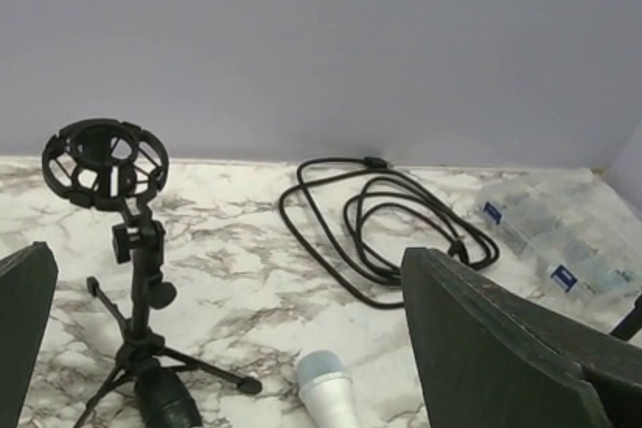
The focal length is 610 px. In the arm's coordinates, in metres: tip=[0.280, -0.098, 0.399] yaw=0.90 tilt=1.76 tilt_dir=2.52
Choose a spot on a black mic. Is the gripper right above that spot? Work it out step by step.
Black mic: pixel (168, 410)
Where the gripper would land: below the image
Offset right in the image ≈ 0.008 m
Offset up in the image ≈ 0.159 m
Image right, in the arm's axes = (cos(yaw), sin(yaw)) = (cos(0.90), sin(0.90)) = (0.622, 0.783)
Image up, in the arm's axes = (-sin(yaw), cos(yaw)) = (-0.783, 0.622)
Move = offset right × image right + offset up × image up = 0.008 × (0.622, 0.783) + 0.159 × (-0.783, 0.622) = (-0.120, 0.105) m
Target = tip + move = (0.280, -0.098) + (-0.120, 0.105) = (0.160, 0.007) m
Distance to move = √((-0.120)² + 0.105²) = 0.159 m
Lined up (within 0.02 m)? 0.159 ≥ 0.02, so no
